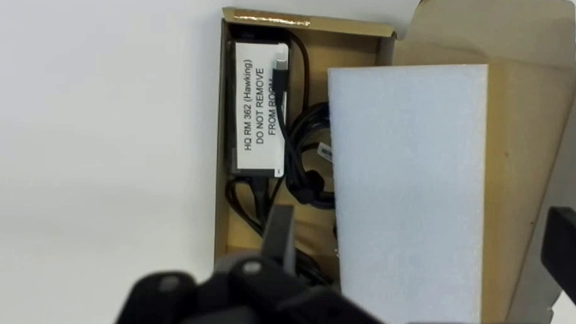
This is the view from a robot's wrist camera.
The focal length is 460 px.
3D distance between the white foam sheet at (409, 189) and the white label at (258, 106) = 14.1 centimeters
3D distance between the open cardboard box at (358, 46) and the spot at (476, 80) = 11.0 centimeters
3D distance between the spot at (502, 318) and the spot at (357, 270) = 12.1 centimeters
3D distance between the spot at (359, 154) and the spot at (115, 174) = 22.4 centimeters
